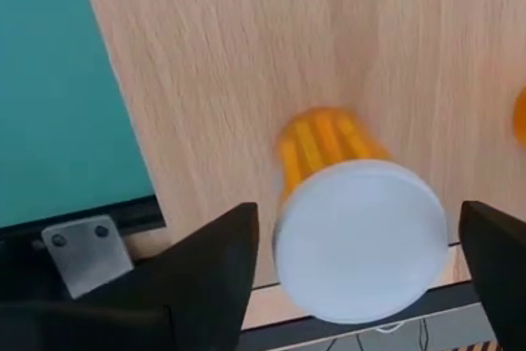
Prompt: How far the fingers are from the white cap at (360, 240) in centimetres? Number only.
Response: 1.2

